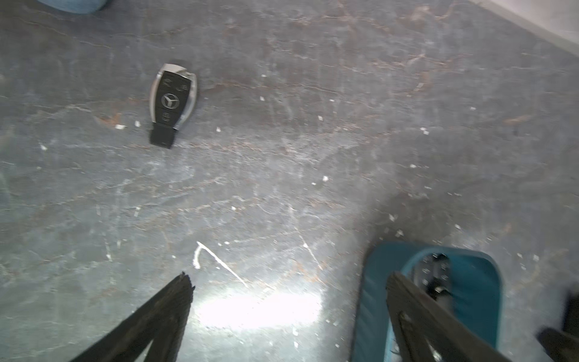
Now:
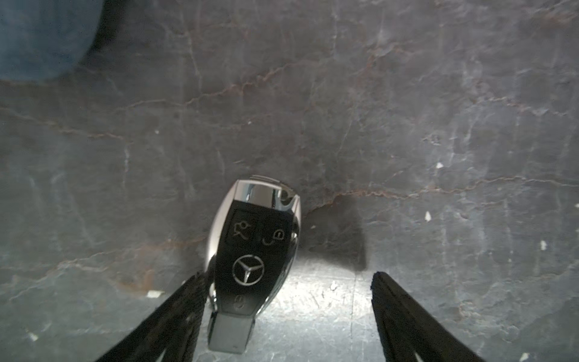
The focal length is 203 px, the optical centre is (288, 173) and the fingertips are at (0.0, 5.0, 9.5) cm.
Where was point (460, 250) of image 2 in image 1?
[280, 116]
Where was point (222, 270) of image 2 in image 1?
[157, 100]
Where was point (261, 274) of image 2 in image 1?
[177, 104]
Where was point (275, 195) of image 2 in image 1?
[183, 71]
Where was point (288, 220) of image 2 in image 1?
[189, 81]
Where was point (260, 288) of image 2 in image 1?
[176, 111]
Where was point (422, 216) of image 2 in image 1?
[259, 98]
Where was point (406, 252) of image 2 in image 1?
[253, 115]
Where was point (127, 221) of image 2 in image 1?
[108, 86]
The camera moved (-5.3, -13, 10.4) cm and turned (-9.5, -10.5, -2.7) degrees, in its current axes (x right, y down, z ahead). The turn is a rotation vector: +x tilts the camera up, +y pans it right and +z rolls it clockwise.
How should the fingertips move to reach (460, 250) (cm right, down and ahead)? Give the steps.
Same point in image 1: (280, 116)
Lens distortion: small
Without the rotation = (280, 116) rotated by (9.5, 10.5, 2.7) degrees = (322, 77)
Disparity in y = 77 - 250 = -173 px
Pixels from centre = 77 - 173 = -96 px
Depth = (focal length * move down - pixels from centre * move ahead) / disparity = (203 * (-13) - (-96) * 10.4) / (-173) = (-2639 - (-998.4)) / (-173) = -1640.6 / (-173) = 9.5 cm
Right of the camera ~ 8.0 cm
Down from the camera ~ 3.4 cm
From the fingertips = (right, down, depth) - fingertips = (8.0, 3.4, 9.5) - (0.0, 5.0, 9.5) = (8.0, -1.6, 0.0) cm
Between the fingers? no
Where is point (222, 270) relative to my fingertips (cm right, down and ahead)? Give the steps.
Same point in image 1: (157, 100)
Lens distortion: small, but non-square pixels can throw off triangulation
Estimated depth ~ 7.6 cm
Right of the camera ~ -2.5 cm
Down from the camera ~ 3.4 cm
From the fingertips = (right, down, depth) - fingertips = (-2.5, 3.4, 7.6) - (0.0, 5.0, 9.5) = (-2.5, -1.6, -1.9) cm
Between the fingers? no
